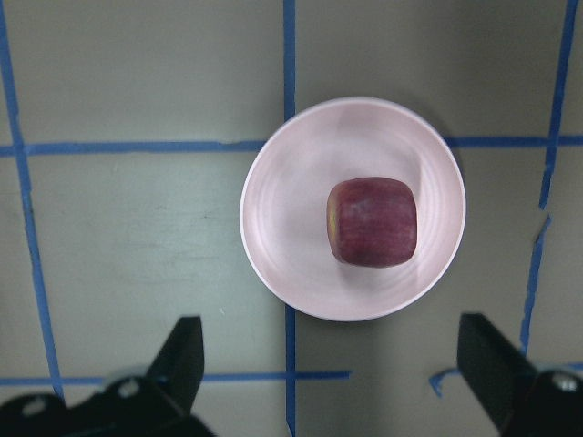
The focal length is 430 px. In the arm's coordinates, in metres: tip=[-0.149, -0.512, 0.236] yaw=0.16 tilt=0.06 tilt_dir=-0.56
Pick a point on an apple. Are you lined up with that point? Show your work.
Apple: at (371, 211)
Spot straight below the gripper: (305, 196)
Error right in the picture ≈ 0.047 m
Error up in the picture ≈ 0.002 m
Picture right, in the arm's axes = (cos(yaw), sin(yaw)) = (cos(0.16), sin(0.16)) = (0.987, 0.159)
Picture up, in the arm's axes = (-sin(yaw), cos(yaw)) = (-0.159, 0.987)
Move = error right × picture right + error up × picture up = 0.047 × (0.987, 0.159) + 0.002 × (-0.159, 0.987) = (0.046, 0.009) m
New position = tip + move = (-0.149, -0.512) + (0.046, 0.009) = (-0.103, -0.503) m
Distance to move = √(0.046² + 0.009²) = 0.047 m
Lined up (within 0.02 m)? 0.047 ≥ 0.02, so no
